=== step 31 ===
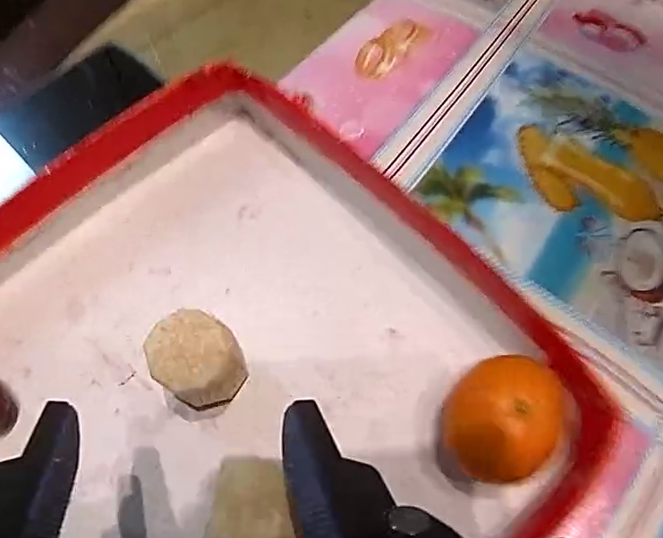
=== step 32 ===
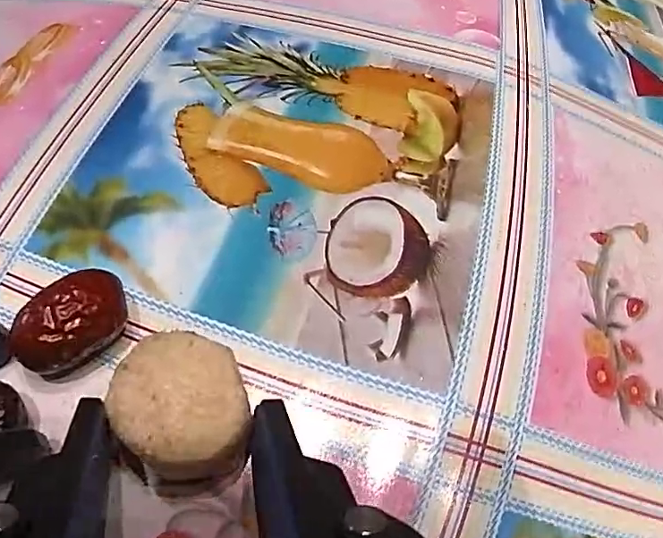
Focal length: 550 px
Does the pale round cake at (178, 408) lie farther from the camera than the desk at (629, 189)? No
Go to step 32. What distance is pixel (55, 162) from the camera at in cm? 16.2 cm
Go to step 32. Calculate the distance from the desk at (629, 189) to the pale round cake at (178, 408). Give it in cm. 17.2 cm
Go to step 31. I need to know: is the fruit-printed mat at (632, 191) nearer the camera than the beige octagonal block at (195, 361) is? No
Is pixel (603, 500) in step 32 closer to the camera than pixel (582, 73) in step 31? Yes
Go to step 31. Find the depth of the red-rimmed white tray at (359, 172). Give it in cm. 18.8 cm
